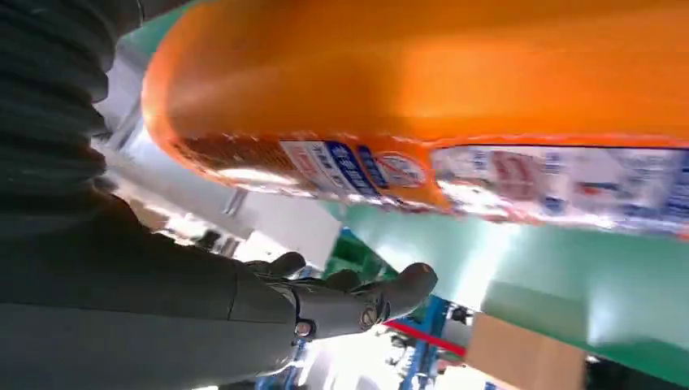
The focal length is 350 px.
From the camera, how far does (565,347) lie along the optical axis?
71.1 cm
